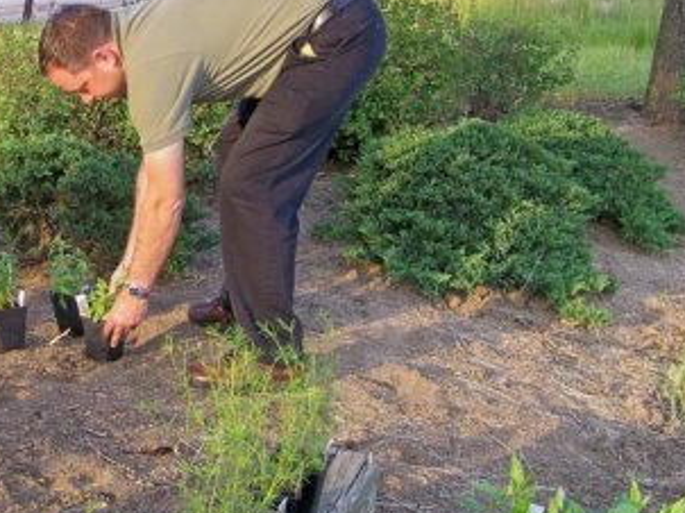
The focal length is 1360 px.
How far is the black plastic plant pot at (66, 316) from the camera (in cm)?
451.6
